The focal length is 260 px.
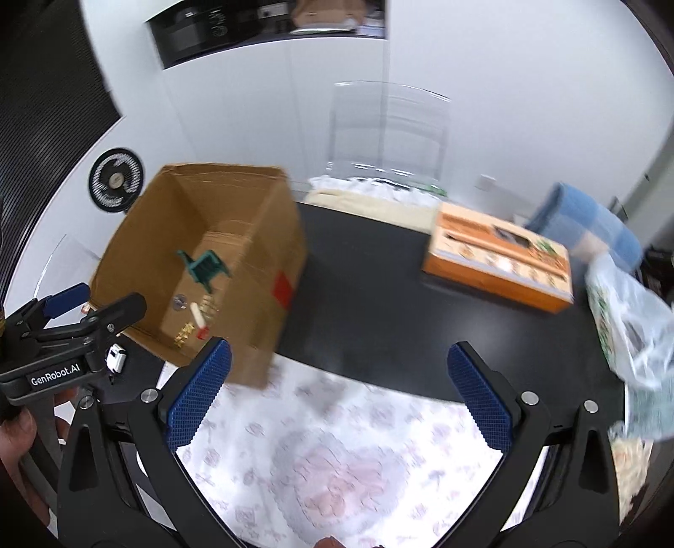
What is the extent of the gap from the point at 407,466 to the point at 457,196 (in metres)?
1.260

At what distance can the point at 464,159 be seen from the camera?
1.029 meters

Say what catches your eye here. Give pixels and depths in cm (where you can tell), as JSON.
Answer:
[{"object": "carton", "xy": [497, 257], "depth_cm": 42.5}, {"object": "chair", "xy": [204, 268], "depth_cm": 46.3}, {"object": "plastic bag", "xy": [628, 321]}, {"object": "mat", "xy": [337, 455], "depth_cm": 34.0}, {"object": "box", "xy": [270, 295], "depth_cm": 36.0}]

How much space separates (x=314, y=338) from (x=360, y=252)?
19.6cm

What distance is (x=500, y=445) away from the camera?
62mm

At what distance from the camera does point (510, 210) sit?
3.714 feet

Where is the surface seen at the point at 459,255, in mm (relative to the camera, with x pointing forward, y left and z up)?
(434, -220, 23)

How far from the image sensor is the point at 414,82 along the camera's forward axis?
32.48 inches

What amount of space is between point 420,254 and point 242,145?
137.9 cm

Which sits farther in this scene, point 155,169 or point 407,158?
point 155,169

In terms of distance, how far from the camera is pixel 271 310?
1.219 feet

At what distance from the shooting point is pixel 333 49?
30.92 inches

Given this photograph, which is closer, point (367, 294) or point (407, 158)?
point (367, 294)

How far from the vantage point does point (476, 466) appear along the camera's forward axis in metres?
0.304

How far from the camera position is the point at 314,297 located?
0.479 m

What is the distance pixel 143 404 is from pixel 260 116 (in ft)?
4.803

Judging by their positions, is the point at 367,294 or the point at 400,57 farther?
the point at 400,57

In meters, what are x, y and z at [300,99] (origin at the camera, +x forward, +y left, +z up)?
(1.047, 0.185, 0.815)
